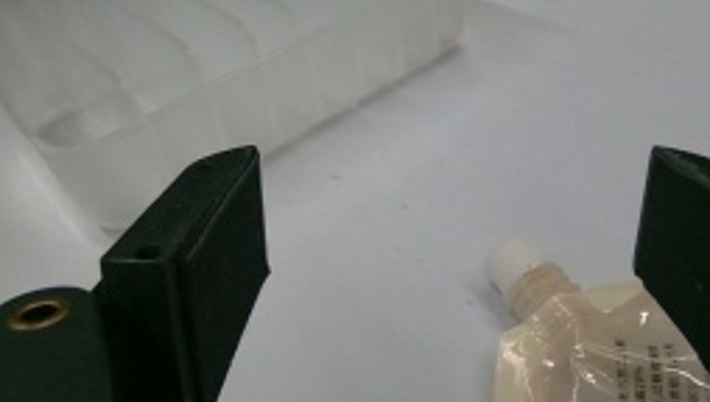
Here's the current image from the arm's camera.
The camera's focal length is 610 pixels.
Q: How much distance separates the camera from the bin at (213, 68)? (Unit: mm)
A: 234 mm
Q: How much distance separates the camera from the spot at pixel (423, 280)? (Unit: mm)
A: 214 mm
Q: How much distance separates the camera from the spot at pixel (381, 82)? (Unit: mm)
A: 298 mm
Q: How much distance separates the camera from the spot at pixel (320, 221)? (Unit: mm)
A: 243 mm
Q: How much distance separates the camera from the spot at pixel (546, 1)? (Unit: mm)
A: 362 mm
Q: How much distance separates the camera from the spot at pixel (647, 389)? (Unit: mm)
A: 157 mm
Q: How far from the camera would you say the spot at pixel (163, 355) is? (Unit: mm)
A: 72 mm
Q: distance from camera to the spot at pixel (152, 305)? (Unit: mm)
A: 71 mm
